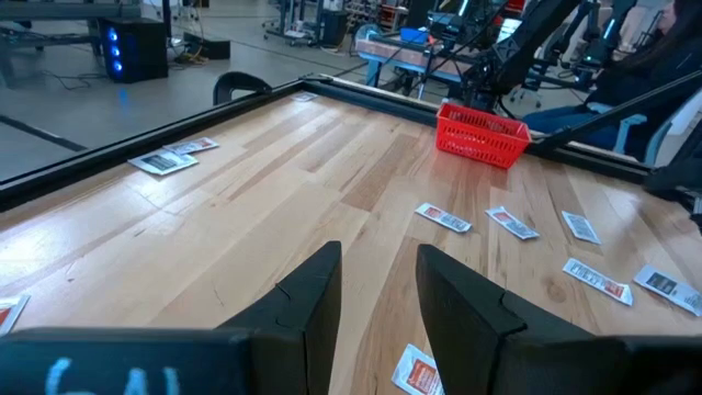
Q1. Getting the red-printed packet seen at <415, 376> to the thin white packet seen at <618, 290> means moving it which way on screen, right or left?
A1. right

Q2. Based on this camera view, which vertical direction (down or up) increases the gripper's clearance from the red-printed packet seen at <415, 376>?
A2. up

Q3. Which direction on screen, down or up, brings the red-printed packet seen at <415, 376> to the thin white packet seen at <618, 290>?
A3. up

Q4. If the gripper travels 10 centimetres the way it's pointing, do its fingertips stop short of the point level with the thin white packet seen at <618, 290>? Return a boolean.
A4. true

